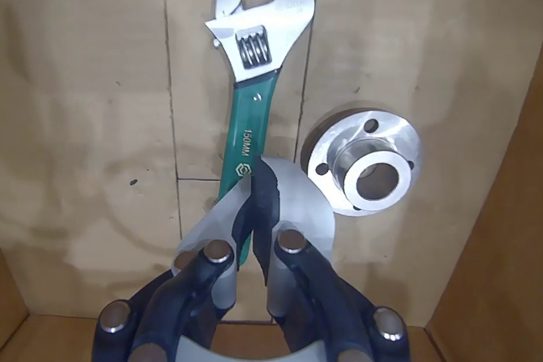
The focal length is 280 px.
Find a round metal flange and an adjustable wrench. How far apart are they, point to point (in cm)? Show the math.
Round metal flange: at (364, 162), depth ≈ 12.3 cm
Adjustable wrench: at (260, 55), depth ≈ 12.1 cm
Gap across the image ≈ 6.6 cm
Depth gap = 12.3 - 12.1 = 0.2 cm
Straight-line distance = sqrt(gap across the image^2 + depth gap^2) = sqrt(6.6^2 + 0.2^2) = 6.6 cm
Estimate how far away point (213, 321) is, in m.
0.085
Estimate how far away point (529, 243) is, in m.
0.130
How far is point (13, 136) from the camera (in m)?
0.134
